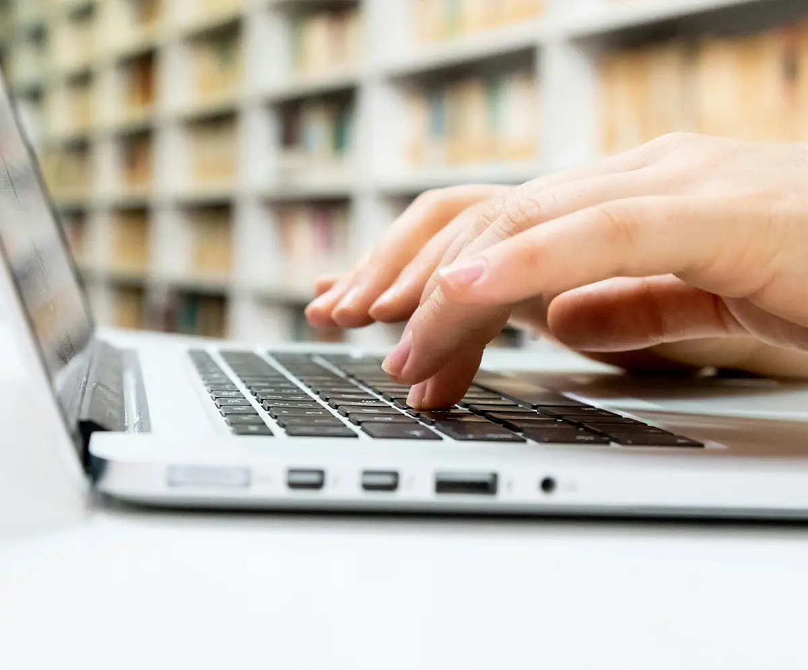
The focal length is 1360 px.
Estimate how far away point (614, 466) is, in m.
0.253
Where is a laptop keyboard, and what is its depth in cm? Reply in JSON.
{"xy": [388, 410], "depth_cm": 30.1}
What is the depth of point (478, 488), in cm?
25.1
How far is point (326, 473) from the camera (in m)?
0.246
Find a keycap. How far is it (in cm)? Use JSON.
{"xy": [477, 432], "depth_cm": 27.7}
